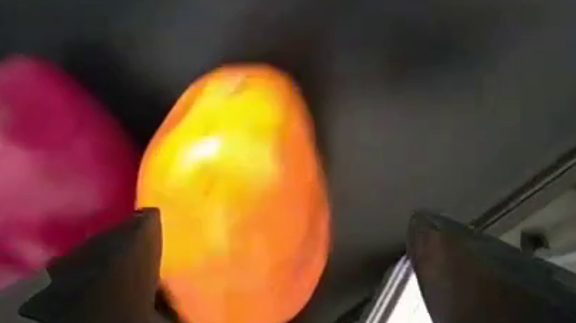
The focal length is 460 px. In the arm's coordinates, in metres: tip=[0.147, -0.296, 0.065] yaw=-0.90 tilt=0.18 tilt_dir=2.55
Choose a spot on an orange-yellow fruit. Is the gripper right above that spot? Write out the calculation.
Orange-yellow fruit: at (235, 199)
Going straight down, the gripper lands at: (309, 125)
Offset right in the picture: about -0.022 m
Offset up in the picture: about -0.011 m
Picture right, in the arm's axes = (cos(yaw), sin(yaw)) = (cos(-0.90), sin(-0.90)) = (0.622, -0.783)
Picture up, in the arm's axes = (-sin(yaw), cos(yaw)) = (0.783, 0.622)
Move = offset right * picture right + offset up * picture up = -0.022 * (0.622, -0.783) + (-0.011) * (0.783, 0.622) = (-0.022, 0.010) m
Goal = tip + move = (0.147, -0.296) + (-0.022, 0.010) = (0.125, -0.286) m
Length of the move = sqrt((-0.022)^2 + 0.010^2) = 0.024 m
Lined up (within 0.02 m)? 0.024 >= 0.02, so no
